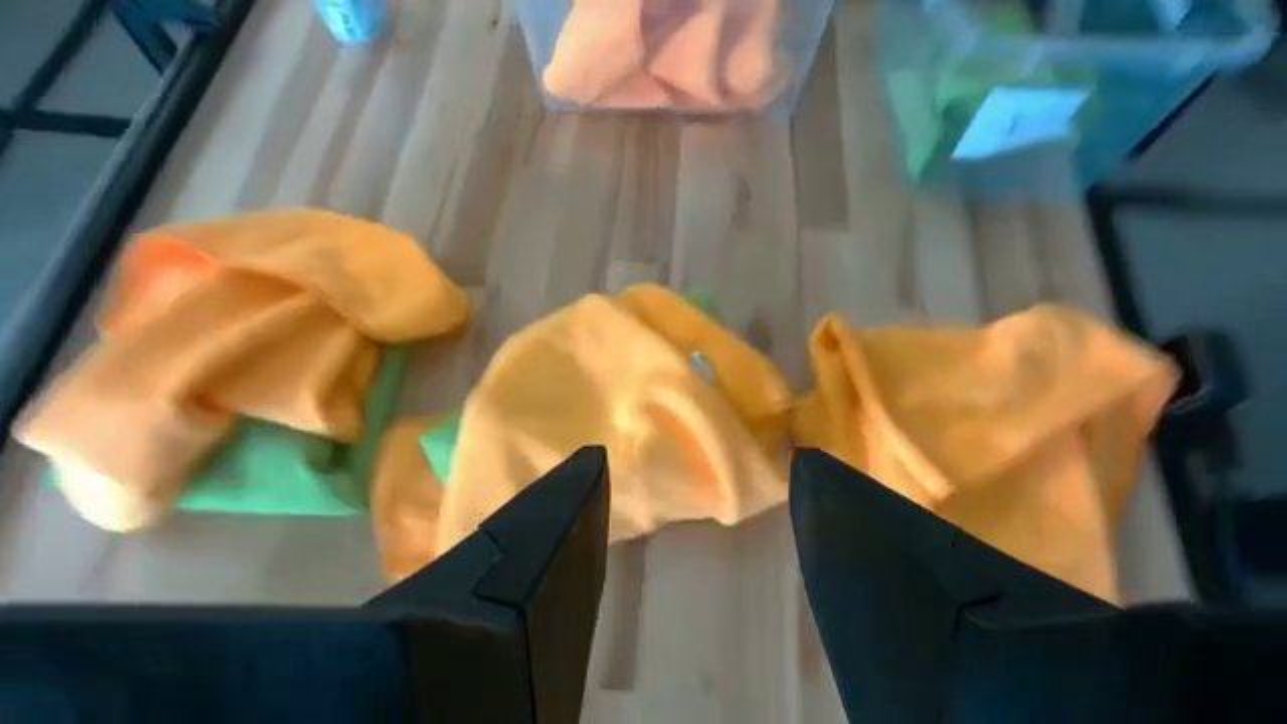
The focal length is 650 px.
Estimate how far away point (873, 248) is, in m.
0.483
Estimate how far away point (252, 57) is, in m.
0.570
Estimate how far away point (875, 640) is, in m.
0.076
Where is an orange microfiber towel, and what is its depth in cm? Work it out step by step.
Position in the image: (262, 298)
Endpoints: (82, 514), (356, 220)
Span in pixels = sqrt((356 - 82)^2 + (514 - 220)^2) = 402 px
Actual span: about 23.8 cm
Distance = focal length * actual span / span in pixels = 650 * 23.8 / 402 = 38.5 cm
